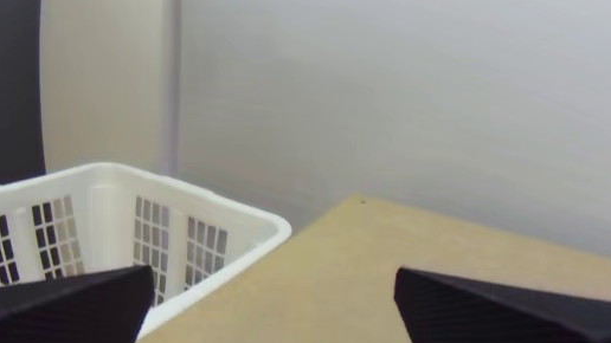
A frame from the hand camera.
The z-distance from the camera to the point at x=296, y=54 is 661 millimeters.
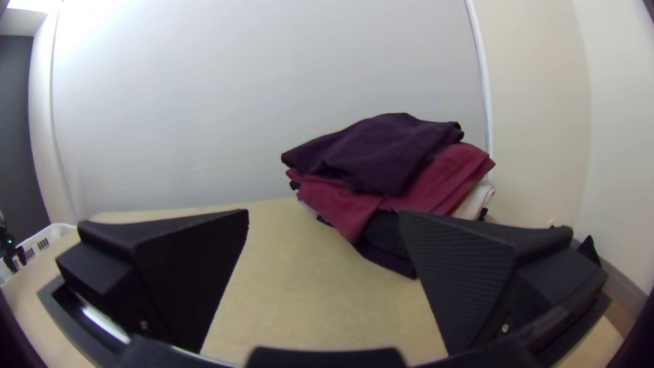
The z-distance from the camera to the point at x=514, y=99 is 510 millimeters.
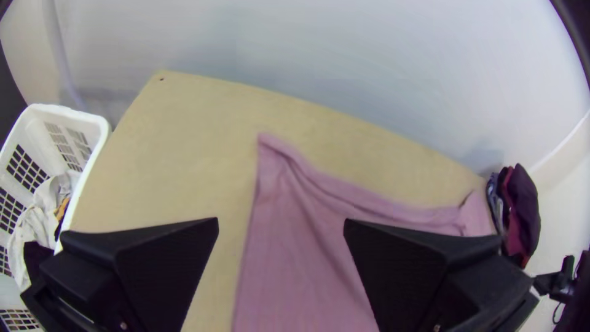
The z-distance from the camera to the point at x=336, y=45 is 314 millimeters.
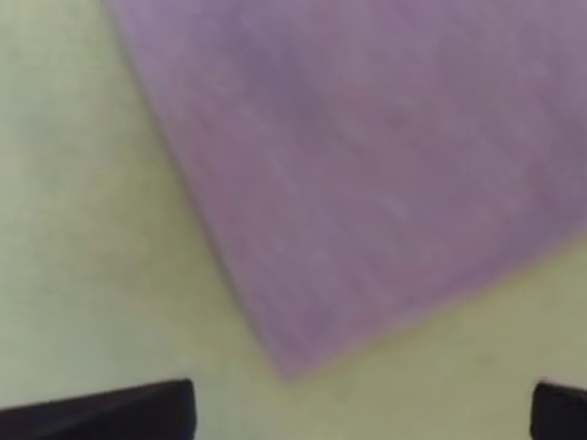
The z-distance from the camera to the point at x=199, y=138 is 156 millimeters.
